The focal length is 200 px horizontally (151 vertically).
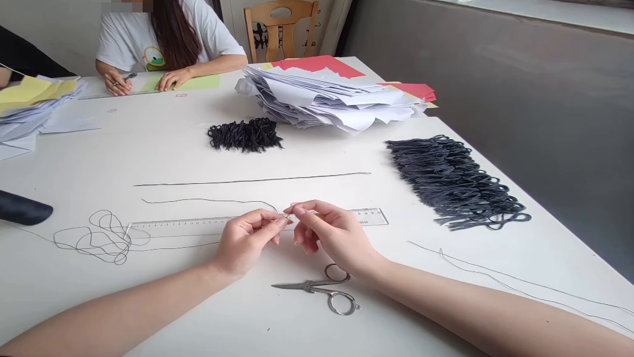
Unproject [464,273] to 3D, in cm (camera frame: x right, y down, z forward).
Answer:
(18.0, 16.3, 31.7)

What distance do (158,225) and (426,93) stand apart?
2.730 ft

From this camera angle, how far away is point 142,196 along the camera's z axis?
29.0cm

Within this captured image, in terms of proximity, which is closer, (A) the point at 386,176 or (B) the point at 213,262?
(B) the point at 213,262

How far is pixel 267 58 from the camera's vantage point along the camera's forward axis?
128.7 centimetres

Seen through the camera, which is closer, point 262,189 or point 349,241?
point 349,241

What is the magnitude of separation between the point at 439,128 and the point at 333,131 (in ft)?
0.769

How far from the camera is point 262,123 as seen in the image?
17.27 inches

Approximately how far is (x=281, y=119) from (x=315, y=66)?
1.561 feet

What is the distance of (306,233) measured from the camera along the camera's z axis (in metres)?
0.252

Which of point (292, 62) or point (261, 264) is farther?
point (292, 62)

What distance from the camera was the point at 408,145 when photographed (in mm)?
479

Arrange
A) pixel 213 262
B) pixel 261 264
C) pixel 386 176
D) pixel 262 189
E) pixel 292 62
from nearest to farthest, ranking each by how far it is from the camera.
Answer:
pixel 213 262 → pixel 261 264 → pixel 262 189 → pixel 386 176 → pixel 292 62

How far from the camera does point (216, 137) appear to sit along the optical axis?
0.420 meters

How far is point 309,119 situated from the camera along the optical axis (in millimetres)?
444

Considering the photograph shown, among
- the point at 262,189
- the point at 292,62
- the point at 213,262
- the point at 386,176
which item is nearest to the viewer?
the point at 213,262

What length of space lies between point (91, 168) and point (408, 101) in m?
0.777

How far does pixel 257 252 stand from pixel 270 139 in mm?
313

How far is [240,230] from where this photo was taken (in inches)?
8.76

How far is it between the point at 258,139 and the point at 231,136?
0.226 feet

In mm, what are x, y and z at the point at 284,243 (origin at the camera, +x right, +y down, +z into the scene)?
(-47, 125, 279)

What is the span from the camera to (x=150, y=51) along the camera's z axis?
0.648 m

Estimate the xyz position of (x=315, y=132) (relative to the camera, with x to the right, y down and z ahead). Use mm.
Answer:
(-9, -140, 486)
